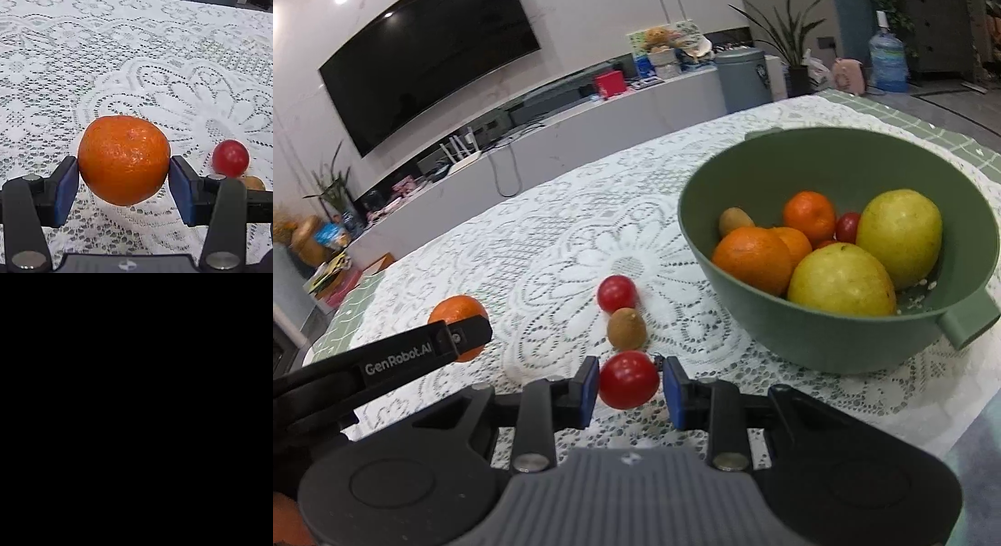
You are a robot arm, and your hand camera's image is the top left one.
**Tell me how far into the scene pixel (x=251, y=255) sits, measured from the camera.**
21.1 centimetres

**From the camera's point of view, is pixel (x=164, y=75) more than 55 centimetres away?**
no

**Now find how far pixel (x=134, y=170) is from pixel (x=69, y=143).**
12.6 centimetres

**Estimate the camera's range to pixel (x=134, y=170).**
13.9 centimetres

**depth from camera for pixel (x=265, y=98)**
36.2 centimetres

